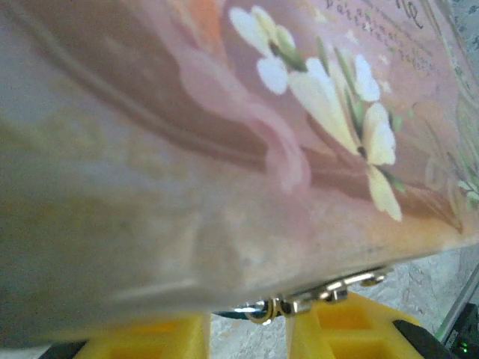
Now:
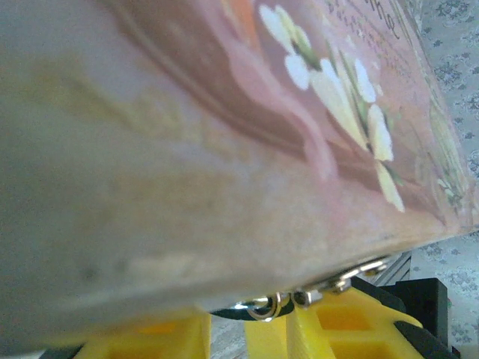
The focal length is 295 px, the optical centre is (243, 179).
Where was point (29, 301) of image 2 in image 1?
out of view
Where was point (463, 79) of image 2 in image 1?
out of view
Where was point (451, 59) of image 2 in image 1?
out of view
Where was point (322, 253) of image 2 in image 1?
moved
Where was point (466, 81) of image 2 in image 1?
out of view
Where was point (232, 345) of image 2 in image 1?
out of view
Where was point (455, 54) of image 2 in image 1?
out of view
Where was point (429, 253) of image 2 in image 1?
out of view
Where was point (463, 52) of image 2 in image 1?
out of view
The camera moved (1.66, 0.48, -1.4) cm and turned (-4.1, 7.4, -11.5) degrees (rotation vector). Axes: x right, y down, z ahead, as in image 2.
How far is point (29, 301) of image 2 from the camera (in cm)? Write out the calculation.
Same point in image 1: out of view, so can't triangulate
Depth by eye ≈ 3.0 cm
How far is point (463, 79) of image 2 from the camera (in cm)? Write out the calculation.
Same point in image 1: out of view, so can't triangulate
Depth by eye ≈ 53.6 cm
